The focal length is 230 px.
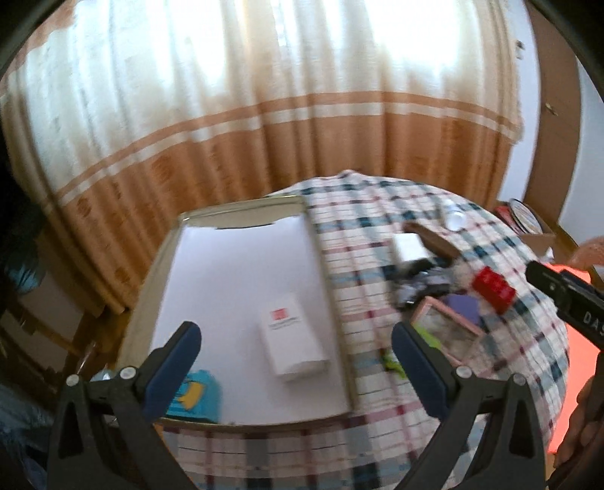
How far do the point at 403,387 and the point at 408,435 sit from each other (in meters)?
0.048

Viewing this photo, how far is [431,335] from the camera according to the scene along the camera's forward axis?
0.178m

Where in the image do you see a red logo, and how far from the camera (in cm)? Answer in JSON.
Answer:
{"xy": [279, 313], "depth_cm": 20.1}

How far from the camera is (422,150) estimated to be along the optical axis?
62.1cm

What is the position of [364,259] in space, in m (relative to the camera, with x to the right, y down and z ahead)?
(0.089, 0.002, 0.291)

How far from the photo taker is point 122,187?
0.556 meters

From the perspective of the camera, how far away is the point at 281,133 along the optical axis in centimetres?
53.5

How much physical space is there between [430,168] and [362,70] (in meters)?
0.427

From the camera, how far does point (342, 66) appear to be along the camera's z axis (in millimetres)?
411

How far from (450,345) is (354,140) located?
1.775 feet

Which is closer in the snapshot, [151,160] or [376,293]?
[376,293]

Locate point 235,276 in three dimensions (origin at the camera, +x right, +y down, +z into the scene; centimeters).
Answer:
(-7.3, 2.2, 27.4)

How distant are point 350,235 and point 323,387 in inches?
8.65

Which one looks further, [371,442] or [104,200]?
[104,200]

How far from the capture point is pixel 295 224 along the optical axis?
0.338 m

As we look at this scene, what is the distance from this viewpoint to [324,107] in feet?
1.579

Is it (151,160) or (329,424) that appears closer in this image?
(329,424)

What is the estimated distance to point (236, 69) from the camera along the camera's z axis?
40.1 centimetres

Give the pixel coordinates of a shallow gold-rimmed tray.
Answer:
(325, 264)
